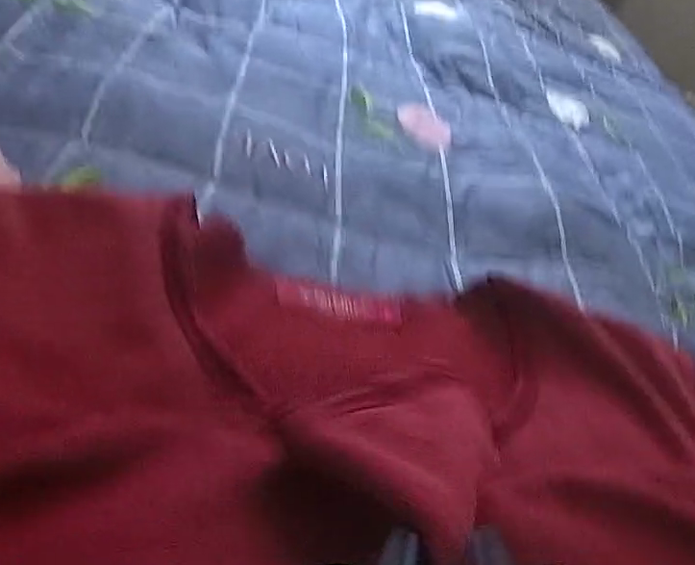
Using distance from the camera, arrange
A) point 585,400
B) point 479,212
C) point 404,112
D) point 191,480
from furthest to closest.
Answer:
point 404,112 → point 479,212 → point 585,400 → point 191,480

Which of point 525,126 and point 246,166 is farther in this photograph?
point 525,126

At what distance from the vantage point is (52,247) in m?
0.25

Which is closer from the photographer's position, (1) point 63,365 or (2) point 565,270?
(1) point 63,365

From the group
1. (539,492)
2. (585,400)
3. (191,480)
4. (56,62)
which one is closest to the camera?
(191,480)

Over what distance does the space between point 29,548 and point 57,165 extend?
181 millimetres

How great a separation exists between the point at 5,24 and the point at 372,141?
236 mm

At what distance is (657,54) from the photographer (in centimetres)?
155.7

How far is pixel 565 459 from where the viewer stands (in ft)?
0.91

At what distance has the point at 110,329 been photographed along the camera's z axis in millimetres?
241

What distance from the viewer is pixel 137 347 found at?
241mm

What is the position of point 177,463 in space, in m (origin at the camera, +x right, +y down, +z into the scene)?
(-0.053, 0.054, 0.213)

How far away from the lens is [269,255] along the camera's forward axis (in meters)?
0.32

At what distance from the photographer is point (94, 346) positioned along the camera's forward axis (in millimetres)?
233

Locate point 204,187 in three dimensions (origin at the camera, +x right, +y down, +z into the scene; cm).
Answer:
(-6.8, -4.5, 33.4)

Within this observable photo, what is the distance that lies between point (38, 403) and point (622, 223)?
39.3 cm

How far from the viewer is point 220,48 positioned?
1.469ft

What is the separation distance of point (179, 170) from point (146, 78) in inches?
3.31

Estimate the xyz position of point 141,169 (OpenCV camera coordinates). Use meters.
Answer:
(-0.095, -0.053, 0.322)

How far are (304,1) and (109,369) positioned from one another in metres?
0.43

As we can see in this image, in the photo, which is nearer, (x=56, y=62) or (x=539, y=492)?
(x=539, y=492)

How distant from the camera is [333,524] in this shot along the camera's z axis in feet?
0.67

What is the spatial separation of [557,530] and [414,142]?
0.29m
